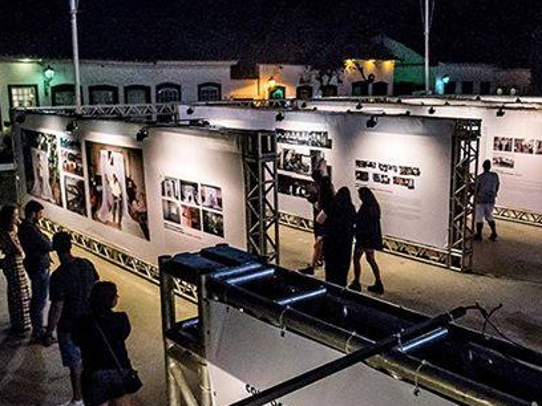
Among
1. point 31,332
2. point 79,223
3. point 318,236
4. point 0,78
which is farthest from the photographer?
point 0,78

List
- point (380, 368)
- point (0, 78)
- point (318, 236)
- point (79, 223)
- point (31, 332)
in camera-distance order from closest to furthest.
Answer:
point (380, 368) → point (31, 332) → point (318, 236) → point (79, 223) → point (0, 78)

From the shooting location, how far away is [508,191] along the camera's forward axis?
1676 cm

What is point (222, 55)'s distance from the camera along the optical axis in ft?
98.7

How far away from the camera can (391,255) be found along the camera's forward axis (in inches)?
545

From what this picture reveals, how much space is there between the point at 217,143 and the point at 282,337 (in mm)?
6888

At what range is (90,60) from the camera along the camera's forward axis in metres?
25.1

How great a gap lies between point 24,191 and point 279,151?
6.61 metres

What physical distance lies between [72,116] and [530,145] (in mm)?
11162

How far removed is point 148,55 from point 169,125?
56.3 ft

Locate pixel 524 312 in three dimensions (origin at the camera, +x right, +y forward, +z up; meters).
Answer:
(4.22, 10.33, -1.82)

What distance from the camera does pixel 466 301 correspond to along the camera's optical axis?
10832mm

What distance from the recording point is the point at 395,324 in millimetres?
3348

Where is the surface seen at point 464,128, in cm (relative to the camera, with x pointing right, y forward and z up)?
(368, 1193, 142)

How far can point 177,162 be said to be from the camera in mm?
10865

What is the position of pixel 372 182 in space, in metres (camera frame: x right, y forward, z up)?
(2.28, 14.10, 0.46)

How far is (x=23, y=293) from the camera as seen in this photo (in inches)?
382

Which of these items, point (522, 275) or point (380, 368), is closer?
point (380, 368)

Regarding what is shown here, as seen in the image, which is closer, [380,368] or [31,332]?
[380,368]

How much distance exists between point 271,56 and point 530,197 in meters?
18.4

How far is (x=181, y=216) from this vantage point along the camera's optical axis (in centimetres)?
1094

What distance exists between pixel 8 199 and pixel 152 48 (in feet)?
35.3
